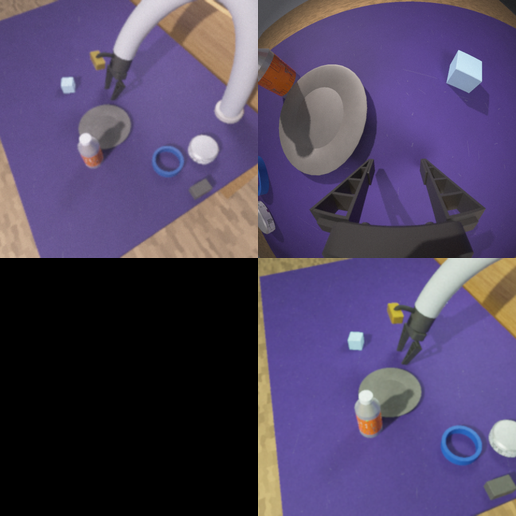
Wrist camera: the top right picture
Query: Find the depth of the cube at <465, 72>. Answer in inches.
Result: Maybe 4.9 in.
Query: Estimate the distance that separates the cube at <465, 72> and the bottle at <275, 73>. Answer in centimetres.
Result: Straight line: 28.2 cm.
